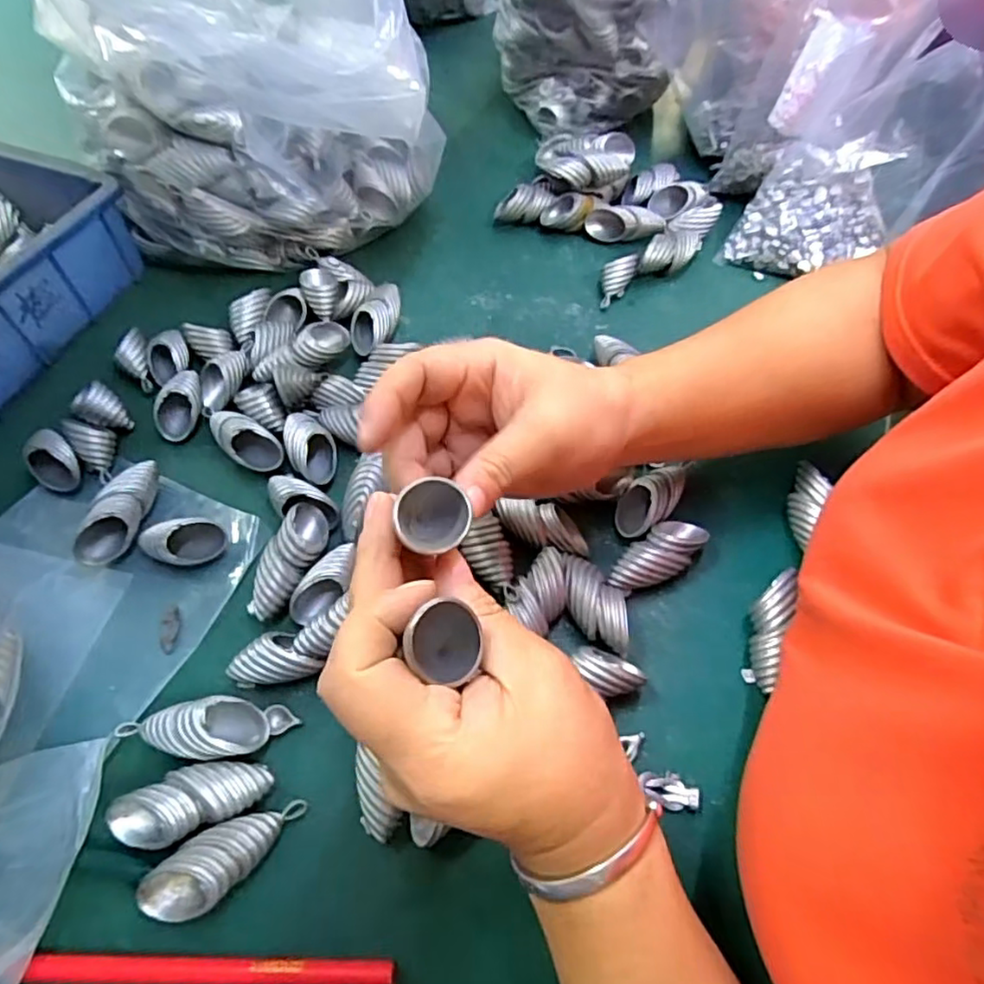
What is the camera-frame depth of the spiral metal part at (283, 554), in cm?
34.0
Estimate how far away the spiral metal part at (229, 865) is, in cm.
26.3
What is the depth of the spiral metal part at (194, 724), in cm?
29.4
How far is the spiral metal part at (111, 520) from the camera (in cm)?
35.4
